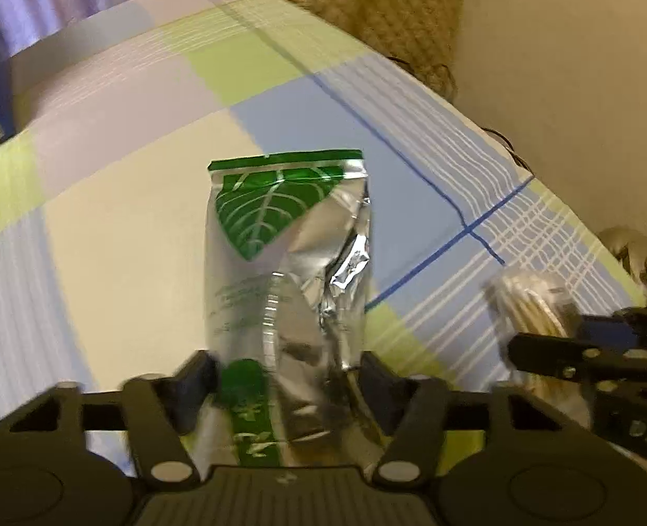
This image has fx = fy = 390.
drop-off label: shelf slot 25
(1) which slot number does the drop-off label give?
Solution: the label says slot 25.
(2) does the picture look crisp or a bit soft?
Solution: it looks a bit soft and blurry overall.
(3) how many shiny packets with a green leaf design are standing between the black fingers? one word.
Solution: one
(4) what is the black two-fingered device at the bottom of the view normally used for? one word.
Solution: gripping
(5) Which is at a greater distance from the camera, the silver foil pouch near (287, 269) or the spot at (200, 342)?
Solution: the spot at (200, 342)
